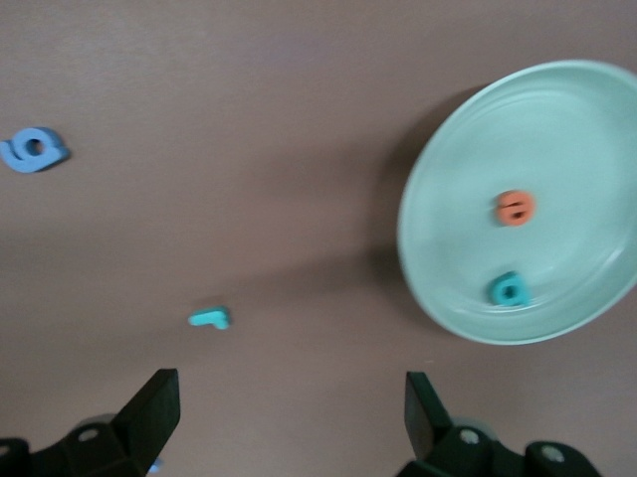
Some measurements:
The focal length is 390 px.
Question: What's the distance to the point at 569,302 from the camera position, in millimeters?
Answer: approximately 300 millimeters

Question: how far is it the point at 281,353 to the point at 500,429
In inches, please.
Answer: approximately 8.8 inches

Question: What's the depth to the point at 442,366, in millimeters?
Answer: approximately 328 millimeters

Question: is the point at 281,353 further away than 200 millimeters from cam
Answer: yes

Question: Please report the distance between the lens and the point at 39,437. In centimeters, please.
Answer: approximately 32.0 centimeters

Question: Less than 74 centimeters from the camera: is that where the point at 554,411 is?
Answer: yes

